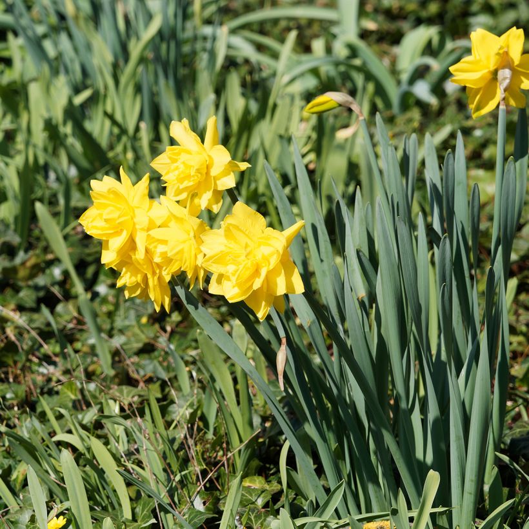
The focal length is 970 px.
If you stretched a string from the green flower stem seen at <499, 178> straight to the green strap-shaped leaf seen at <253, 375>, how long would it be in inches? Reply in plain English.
About 10.7 inches apart.
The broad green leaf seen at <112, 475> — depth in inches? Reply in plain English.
About 33.2 inches.
